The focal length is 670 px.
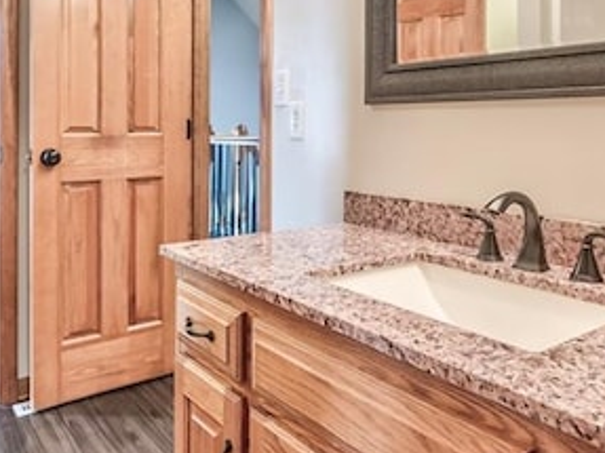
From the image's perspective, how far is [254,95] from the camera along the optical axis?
7703 millimetres

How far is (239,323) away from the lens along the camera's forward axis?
1196 millimetres

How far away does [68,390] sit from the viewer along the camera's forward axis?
8.75 feet

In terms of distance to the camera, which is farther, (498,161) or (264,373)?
(498,161)

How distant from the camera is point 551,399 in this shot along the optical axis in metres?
0.62

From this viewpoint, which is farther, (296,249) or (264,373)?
(296,249)

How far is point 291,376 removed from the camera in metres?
1.05

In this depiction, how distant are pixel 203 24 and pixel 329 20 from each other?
46.9 inches

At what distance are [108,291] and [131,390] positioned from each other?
430 mm

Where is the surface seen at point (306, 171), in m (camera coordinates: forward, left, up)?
(2.07, -0.02, 0.17)

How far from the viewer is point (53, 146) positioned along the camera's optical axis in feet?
8.49

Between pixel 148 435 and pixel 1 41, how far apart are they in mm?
1556

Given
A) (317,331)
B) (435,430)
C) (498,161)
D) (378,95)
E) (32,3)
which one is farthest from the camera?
(32,3)

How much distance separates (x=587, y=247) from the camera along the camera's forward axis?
3.73 ft

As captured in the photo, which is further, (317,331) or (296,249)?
(296,249)

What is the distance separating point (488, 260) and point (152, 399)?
1.83 meters

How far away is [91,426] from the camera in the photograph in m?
2.48

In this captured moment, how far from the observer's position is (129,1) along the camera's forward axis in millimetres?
2750

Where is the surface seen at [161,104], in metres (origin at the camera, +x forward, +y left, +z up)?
(2.87, 0.58, 0.51)

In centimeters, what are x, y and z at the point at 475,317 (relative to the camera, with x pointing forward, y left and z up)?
(126, -33, -17)

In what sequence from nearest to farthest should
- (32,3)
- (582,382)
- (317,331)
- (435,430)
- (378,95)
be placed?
(582,382), (435,430), (317,331), (378,95), (32,3)

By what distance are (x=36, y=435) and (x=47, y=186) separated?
0.91m

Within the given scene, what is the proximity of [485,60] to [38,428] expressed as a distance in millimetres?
2020
